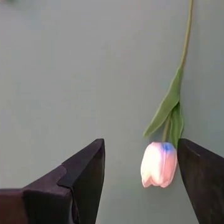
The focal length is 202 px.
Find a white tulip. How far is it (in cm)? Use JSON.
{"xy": [158, 164], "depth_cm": 19.7}
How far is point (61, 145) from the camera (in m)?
0.242
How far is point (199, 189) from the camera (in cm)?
8.1
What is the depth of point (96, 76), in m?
0.260
